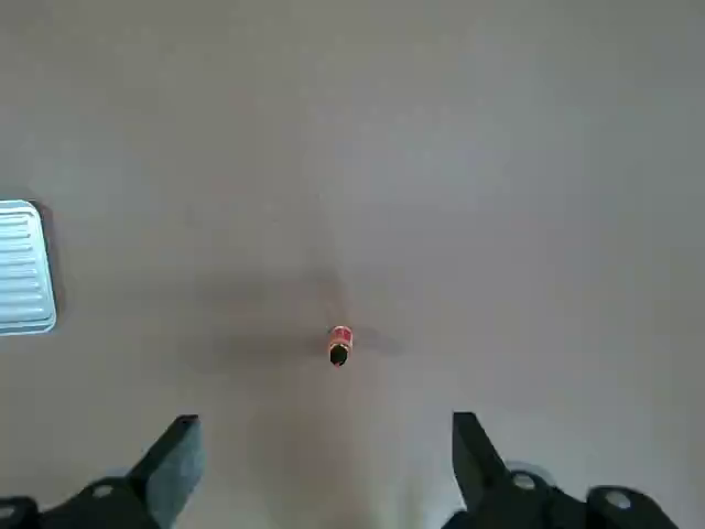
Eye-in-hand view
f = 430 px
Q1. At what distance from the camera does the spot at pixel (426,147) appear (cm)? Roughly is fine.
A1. The z-distance from the camera to the spot at pixel (426,147) is 60 cm.

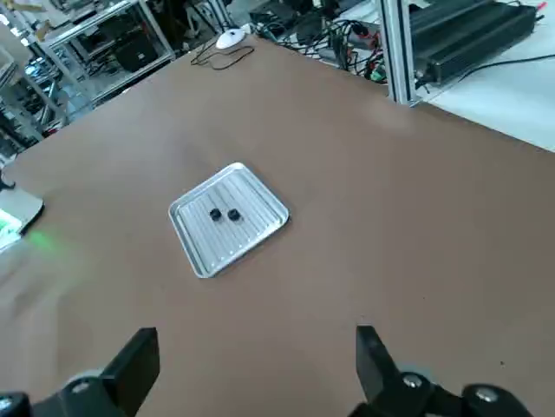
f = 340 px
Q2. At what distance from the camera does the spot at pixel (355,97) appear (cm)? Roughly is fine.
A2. The z-distance from the camera to the spot at pixel (355,97) is 80 cm.

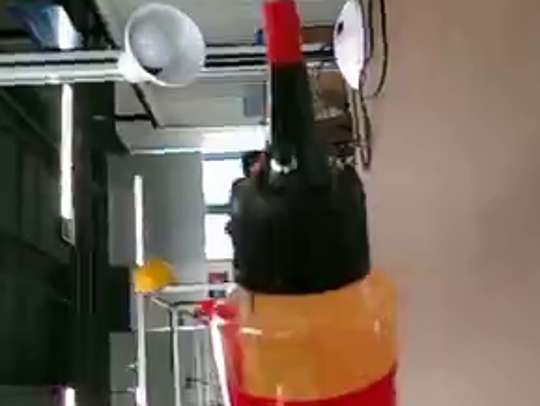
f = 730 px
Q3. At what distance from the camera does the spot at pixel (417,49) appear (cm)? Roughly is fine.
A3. The z-distance from the camera to the spot at pixel (417,49) is 67 cm.

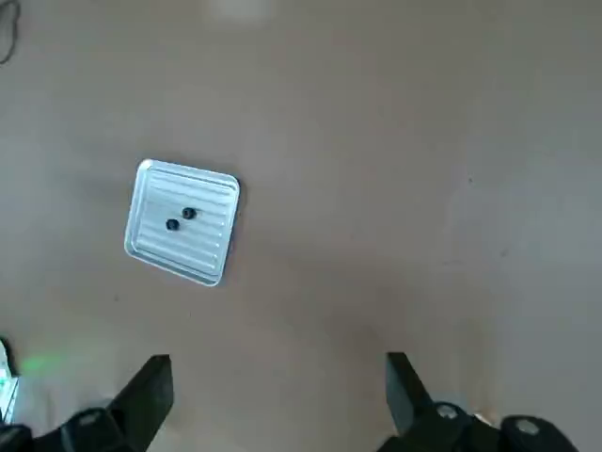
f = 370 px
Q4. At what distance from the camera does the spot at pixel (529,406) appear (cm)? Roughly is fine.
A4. The z-distance from the camera to the spot at pixel (529,406) is 43 cm.

